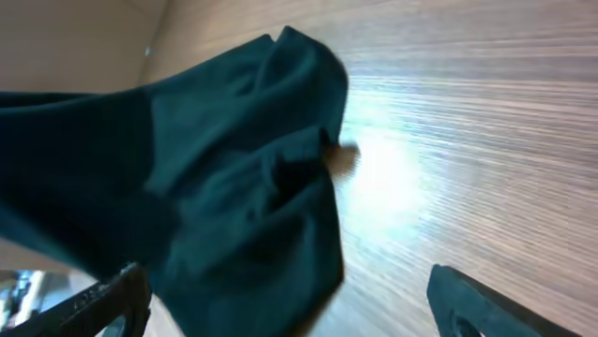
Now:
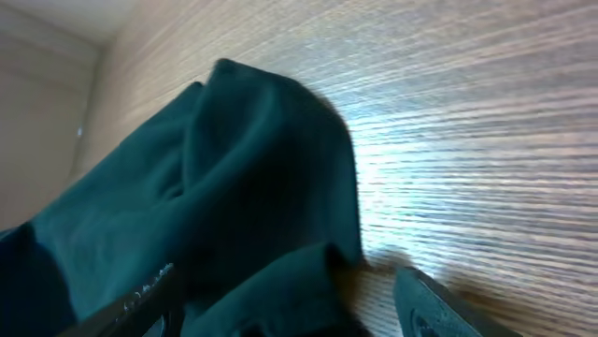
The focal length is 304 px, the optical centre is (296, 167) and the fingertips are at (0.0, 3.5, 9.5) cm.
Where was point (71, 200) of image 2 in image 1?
[171, 87]
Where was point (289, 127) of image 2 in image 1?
[316, 72]
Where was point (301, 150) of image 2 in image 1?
[320, 86]
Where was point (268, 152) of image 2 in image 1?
[302, 83]
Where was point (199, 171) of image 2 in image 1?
[263, 87]
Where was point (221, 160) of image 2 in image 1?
[277, 83]
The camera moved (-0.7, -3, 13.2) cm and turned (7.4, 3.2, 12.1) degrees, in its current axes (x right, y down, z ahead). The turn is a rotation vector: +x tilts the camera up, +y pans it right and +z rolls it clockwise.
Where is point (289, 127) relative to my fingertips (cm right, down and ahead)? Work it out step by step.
Match in image 1: (316, 72)
Lens distortion: small
With the camera's turn undone = (316, 72) rotated by (-7.4, -3.2, -12.1) degrees = (283, 113)
Parallax in y = 113 - 127 = -14 px
Pixels from centre = 113 - 167 = -54 px
Depth = (focal length · move down - pixels from centre · move ahead) / parallax = (304 · (-3) - (-54) · 13.2) / (-14) = (-912 - (-712.8)) / (-14) = -199.2 / (-14) = 14.2 cm
Right of the camera = (x - centre x) · depth / focal length = (289 - 296) · 14.2 / 304 = -0.3 cm
Down from the camera = (y - centre y) · depth / focal length = (127 - 167) · 14.2 / 304 = -1.9 cm
Offset = (right, down, depth) - fingertips = (-0.3, -1.9, 14.2) - (0.0, 3.5, 9.5) = (-0.3, -5.4, 4.7) cm
Would closing now pinch that exact spot? no
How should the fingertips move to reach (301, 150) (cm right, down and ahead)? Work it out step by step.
Match in image 1: (320, 86)
Lens distortion: small
With the camera's turn undone = (320, 86) rotated by (-7.4, -3.2, -12.1) degrees = (290, 125)
Parallax in y = 125 - 150 = -25 px
Pixels from centre = 125 - 167 = -42 px
Depth = (focal length · move down - pixels from centre · move ahead) / parallax = (304 · (-3) - (-42) · 13.2) / (-25) = (-912 - (-554.4)) / (-25) = -357.6 / (-25) = 14.3 cm
Right of the camera = (x - centre x) · depth / focal length = (301 - 296) · 14.3 / 304 = 0.2 cm
Down from the camera = (y - centre y) · depth / focal length = (150 - 167) · 14.3 / 304 = -0.8 cm
Offset = (right, down, depth) - fingertips = (0.2, -0.8, 14.3) - (0.0, 3.5, 9.5) = (0.2, -4.3, 4.8) cm
Would closing now pinch that exact spot? no
